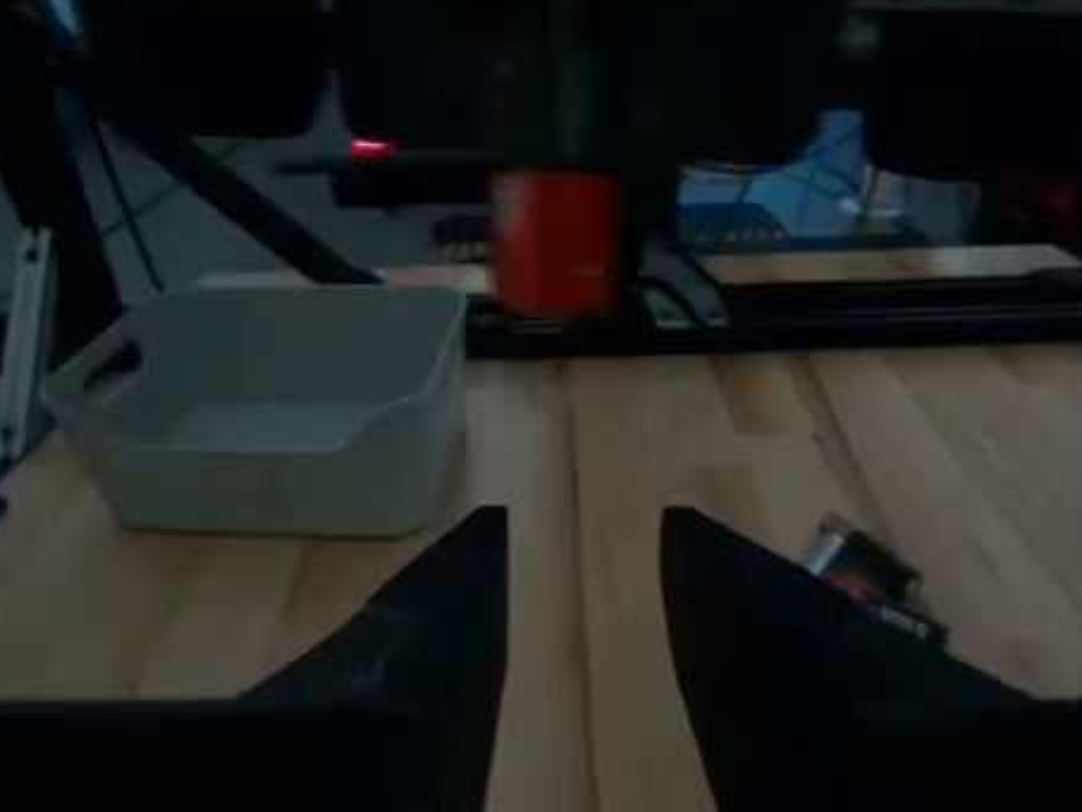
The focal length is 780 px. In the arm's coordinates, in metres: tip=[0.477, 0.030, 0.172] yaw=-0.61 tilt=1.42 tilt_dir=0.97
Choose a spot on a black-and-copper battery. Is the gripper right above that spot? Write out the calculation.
Black-and-copper battery: at (851, 560)
Spot straight below the gripper: below the picture
Gap right in the picture ≈ 0.130 m
Gap up in the picture ≈ 0.180 m
Picture right, in the arm's axes = (cos(yaw), sin(yaw)) = (cos(-0.61), sin(-0.61)) = (0.820, -0.573)
Picture up, in the arm's axes = (-sin(yaw), cos(yaw)) = (0.573, 0.820)
Move = gap right × picture right + gap up × picture up = 0.130 × (0.820, -0.573) + 0.180 × (0.573, 0.820) = (0.210, 0.073) m
New position = tip + move = (0.477, 0.030) + (0.210, 0.073) = (0.687, 0.103) m
Distance to move = √(0.210² + 0.073²) = 0.222 m
Lined up (within 0.02 m)? 0.222 ≥ 0.02, so no
